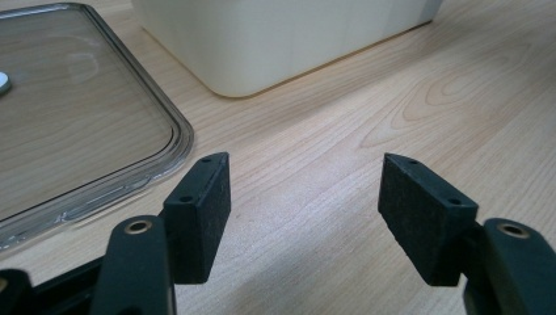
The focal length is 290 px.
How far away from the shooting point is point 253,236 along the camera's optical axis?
0.135 metres

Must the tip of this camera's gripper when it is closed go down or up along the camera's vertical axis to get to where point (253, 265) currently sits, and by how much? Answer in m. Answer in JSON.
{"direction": "down", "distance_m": 0.040}

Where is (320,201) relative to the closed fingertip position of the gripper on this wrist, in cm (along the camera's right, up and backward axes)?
(1.3, -1.5, -3.6)

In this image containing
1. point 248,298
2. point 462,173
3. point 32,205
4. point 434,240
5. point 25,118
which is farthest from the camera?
point 25,118

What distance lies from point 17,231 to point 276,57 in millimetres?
171

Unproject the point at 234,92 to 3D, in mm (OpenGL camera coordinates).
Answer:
(-31, 46, -201)

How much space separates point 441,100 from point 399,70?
0.048 m

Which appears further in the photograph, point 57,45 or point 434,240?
point 57,45

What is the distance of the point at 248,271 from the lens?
0.124 metres

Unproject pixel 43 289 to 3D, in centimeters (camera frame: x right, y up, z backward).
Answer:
(-4.7, -2.7, -5.7)

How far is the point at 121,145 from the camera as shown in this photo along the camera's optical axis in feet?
0.566

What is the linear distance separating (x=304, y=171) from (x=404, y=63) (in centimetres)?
15.9

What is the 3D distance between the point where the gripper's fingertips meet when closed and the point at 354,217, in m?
0.048

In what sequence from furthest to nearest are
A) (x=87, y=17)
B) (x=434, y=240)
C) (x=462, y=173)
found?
(x=87, y=17) > (x=462, y=173) > (x=434, y=240)

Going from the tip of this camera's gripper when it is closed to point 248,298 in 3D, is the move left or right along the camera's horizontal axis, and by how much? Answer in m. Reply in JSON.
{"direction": "left", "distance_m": 0.022}

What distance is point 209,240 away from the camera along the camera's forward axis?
0.078 metres

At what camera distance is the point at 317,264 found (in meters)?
0.127

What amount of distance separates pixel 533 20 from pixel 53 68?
0.492m

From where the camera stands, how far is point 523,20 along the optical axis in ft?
1.066

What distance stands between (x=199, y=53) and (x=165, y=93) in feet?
0.142

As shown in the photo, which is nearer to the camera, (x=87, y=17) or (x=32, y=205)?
(x=32, y=205)

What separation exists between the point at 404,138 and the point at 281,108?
0.279 feet

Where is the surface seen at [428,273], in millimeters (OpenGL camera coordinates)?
(39, -30, -74)

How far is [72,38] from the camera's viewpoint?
26.5cm

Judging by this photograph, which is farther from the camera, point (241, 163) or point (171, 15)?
point (171, 15)

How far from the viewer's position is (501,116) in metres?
0.203

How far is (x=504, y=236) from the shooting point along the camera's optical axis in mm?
61
